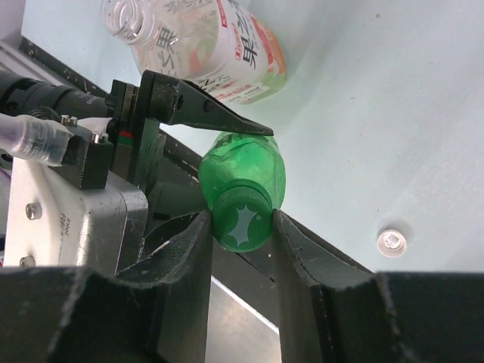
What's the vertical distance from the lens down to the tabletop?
It's 36.8 centimeters up.
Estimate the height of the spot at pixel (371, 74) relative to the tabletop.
Its height is 0.0 centimeters.
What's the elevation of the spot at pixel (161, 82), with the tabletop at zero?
It's 25.5 centimeters up.
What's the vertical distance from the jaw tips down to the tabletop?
The drop is 23.7 centimeters.
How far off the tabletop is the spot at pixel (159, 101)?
Its height is 25.4 centimeters.
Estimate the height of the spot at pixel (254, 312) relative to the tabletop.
Its height is 0.0 centimeters.
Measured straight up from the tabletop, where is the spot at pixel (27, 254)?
It's 31.3 centimeters up.
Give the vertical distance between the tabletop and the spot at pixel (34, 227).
Its height is 31.3 centimeters.
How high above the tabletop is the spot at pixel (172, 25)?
It's 19.4 centimeters up.
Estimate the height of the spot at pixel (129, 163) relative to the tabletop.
Its height is 25.9 centimeters.
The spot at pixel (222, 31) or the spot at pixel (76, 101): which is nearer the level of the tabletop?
It's the spot at pixel (222, 31).
